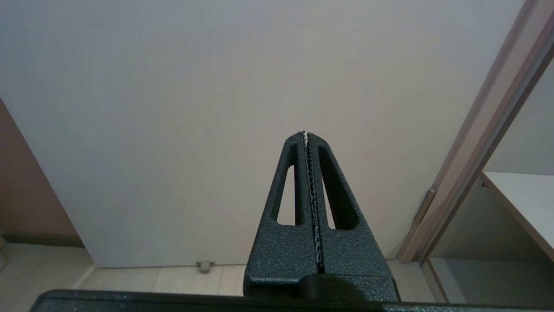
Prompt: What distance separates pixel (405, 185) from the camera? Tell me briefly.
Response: Close to 66.4 cm.

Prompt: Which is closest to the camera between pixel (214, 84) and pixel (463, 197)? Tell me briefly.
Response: Looks like pixel (214, 84).

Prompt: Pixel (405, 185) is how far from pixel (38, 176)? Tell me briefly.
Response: It comes to 94.3 cm.

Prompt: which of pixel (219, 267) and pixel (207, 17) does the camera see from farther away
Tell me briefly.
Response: Pixel (219, 267), I'd say.

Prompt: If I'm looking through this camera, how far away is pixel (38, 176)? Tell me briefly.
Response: Close to 73.4 cm.

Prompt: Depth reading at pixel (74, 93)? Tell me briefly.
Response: About 49.7 cm.

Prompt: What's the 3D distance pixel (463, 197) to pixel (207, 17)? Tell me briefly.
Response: Just about 66.8 cm.

